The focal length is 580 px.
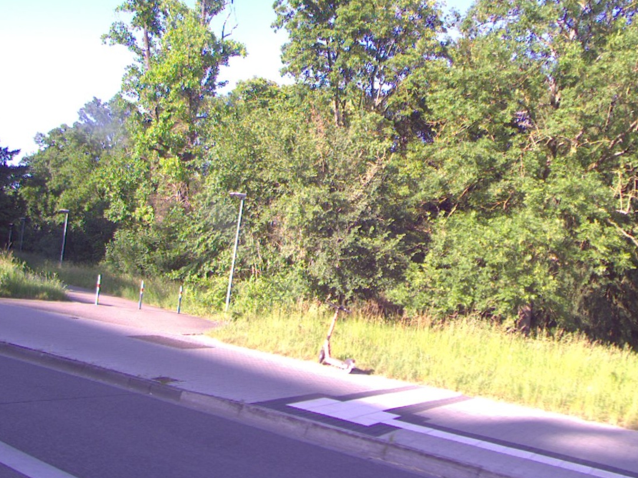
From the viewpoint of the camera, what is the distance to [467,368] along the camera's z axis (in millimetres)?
10600

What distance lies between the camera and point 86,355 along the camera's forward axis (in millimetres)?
9459

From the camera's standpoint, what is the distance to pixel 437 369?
10.7 m

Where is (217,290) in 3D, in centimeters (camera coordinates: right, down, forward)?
(-426, 214, 2498)

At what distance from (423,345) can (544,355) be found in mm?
2827

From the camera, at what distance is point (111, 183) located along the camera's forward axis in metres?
41.3

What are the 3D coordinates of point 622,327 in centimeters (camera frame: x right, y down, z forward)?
(1609, 448, 2952)

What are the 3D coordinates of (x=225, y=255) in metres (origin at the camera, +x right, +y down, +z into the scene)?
(-3.85, 0.68, 24.74)

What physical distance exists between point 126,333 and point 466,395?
759cm

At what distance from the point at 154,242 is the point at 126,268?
2521mm

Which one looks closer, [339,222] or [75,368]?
[75,368]

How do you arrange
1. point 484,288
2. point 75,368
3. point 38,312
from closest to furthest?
1. point 75,368
2. point 38,312
3. point 484,288

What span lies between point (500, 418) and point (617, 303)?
33.4 m

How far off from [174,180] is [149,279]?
5804mm

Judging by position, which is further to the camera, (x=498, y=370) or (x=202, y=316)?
(x=202, y=316)

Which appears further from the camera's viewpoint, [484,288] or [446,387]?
[484,288]

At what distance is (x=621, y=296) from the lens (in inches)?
1180

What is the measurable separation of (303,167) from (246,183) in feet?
11.0

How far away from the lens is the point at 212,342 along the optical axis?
13.3 m

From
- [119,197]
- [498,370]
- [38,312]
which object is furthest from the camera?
[119,197]

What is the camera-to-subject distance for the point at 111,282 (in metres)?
29.8

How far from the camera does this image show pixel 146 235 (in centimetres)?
3779

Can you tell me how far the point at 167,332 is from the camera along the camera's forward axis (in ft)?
47.1
